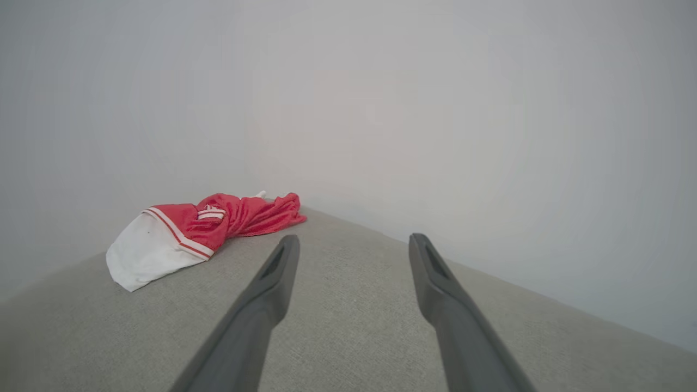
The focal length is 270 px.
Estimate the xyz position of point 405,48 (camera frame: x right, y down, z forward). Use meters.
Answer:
(0.110, -0.284, 0.514)

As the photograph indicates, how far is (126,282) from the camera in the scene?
1.184 feet

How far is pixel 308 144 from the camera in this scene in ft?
2.373

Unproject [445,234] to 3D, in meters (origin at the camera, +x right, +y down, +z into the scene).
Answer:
(0.212, 0.085, 0.592)

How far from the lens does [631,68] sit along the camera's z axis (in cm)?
35.8

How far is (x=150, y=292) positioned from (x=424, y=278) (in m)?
0.400

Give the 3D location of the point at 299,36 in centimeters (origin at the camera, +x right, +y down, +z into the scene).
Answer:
(-11.8, -38.0, 63.6)

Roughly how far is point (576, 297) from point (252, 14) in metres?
0.970

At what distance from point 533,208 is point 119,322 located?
2.110 ft

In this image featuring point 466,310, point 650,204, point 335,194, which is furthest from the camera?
point 335,194

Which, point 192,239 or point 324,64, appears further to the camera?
point 324,64

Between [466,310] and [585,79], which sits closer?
[466,310]

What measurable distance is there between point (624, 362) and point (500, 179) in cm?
31.0

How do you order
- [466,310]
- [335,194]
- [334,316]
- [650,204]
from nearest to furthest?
[466,310]
[334,316]
[650,204]
[335,194]

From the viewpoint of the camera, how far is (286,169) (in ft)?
2.618

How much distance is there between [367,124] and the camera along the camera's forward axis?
60.9cm

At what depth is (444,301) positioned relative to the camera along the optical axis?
2.99 inches

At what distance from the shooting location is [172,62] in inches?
32.34

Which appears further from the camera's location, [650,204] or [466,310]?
[650,204]

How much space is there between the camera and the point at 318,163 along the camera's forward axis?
725mm

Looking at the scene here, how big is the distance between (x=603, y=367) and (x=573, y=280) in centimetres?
26.4

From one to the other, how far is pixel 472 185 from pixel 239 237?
449 mm

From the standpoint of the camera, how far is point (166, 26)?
30.67 inches
